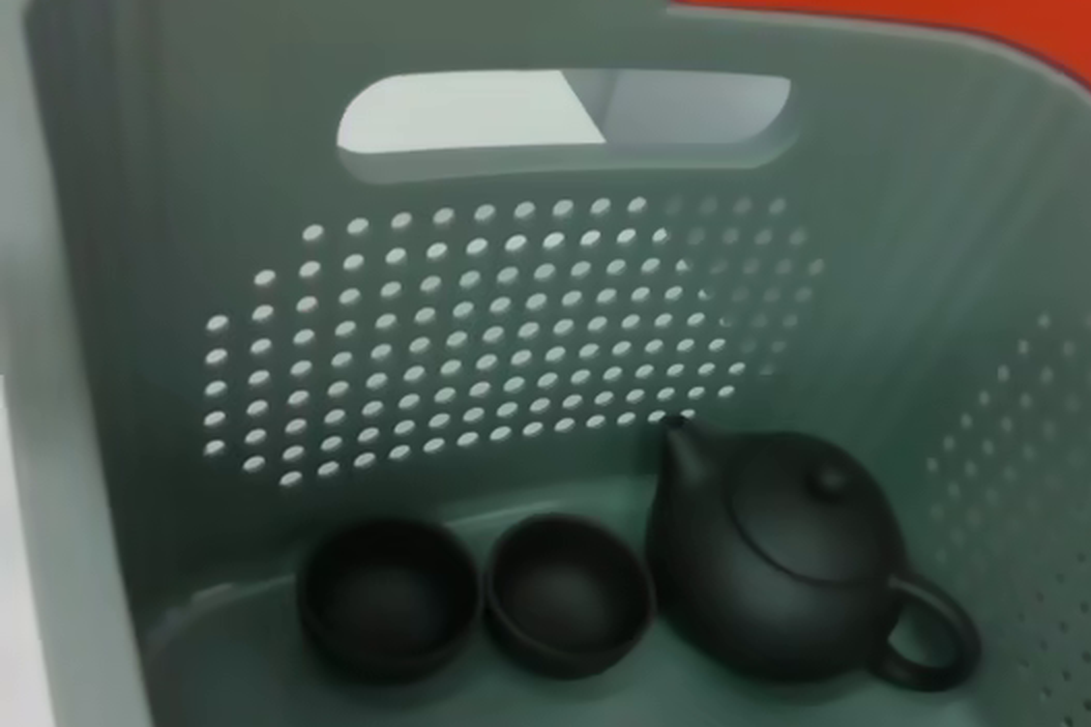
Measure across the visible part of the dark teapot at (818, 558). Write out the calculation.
Physical size ~ 7.0 cm
Edge pixels: (802, 678), (834, 446)
Size in pixels = sqrt((834 - 802)**2 + (678 - 446)**2) = 234 px
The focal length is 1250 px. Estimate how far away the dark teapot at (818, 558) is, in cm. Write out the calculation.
Depth = focal length * physical size / size in pixels = 1250 * 7.0 / 234 = 37.4 cm
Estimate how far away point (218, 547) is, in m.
0.338
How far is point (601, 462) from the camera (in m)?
0.393
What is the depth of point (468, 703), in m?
0.344
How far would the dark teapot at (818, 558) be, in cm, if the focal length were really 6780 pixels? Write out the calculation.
Depth = focal length * physical size / size in pixels = 6780 * 7.0 / 234 = 202.8 cm
